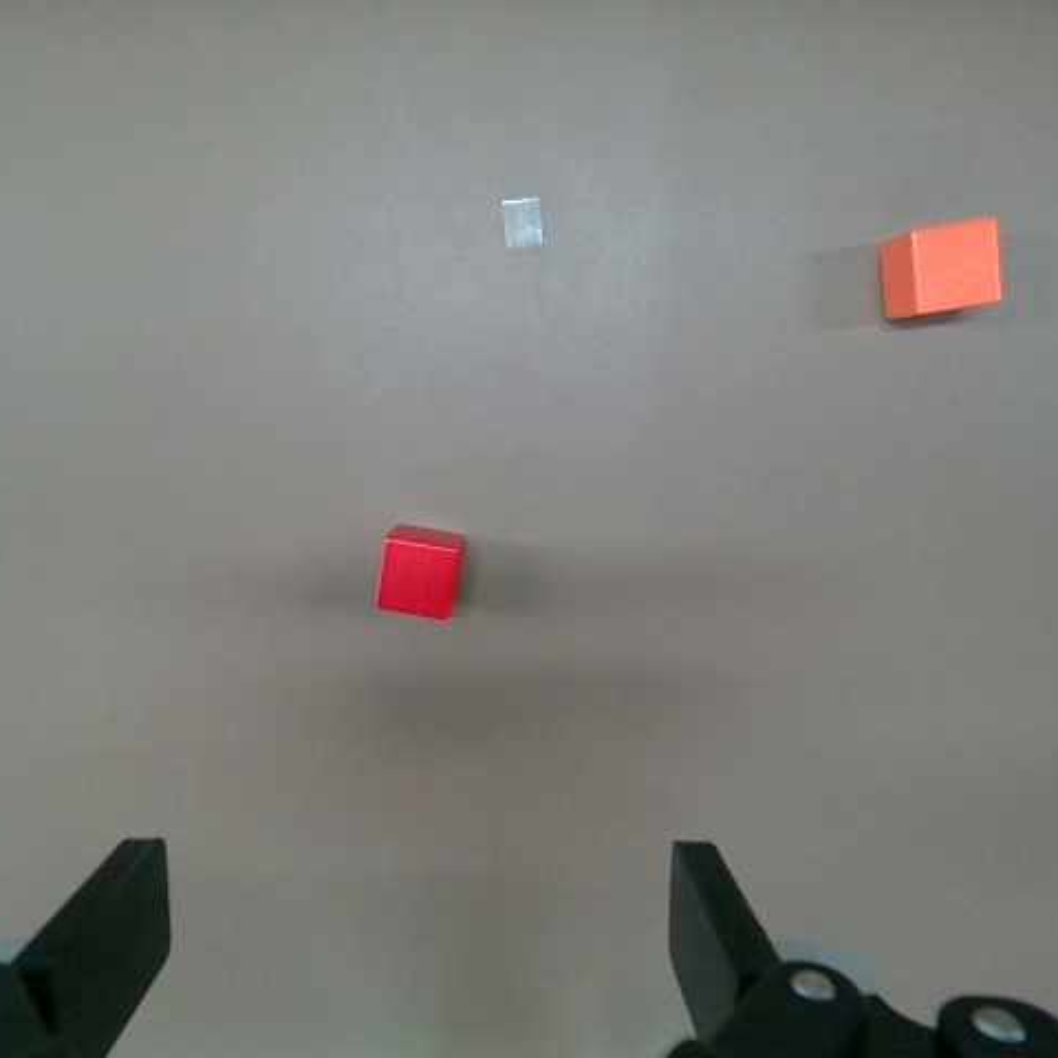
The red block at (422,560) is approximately 4.9 cm in width.
